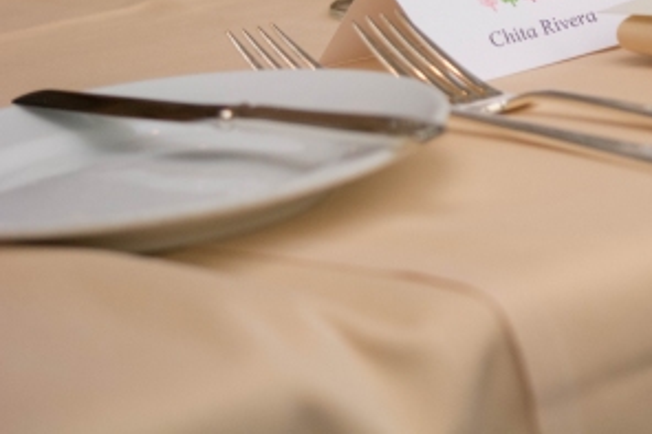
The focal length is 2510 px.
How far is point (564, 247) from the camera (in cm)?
62.7
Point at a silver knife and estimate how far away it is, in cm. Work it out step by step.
Location: (225, 115)
Opposite edges: (14, 102), (441, 128)
Span in pixels = sqrt((441 - 14)**2 + (128 - 102)**2) = 428 px
Physical span ~ 12.3 cm
Depth = focal length * physical span / span in pixels = 2510 * 12.3 / 428 = 72.1 cm
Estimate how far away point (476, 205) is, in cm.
66.4
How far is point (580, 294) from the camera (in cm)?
61.0
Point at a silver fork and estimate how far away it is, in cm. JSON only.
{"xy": [487, 98], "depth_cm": 74.9}
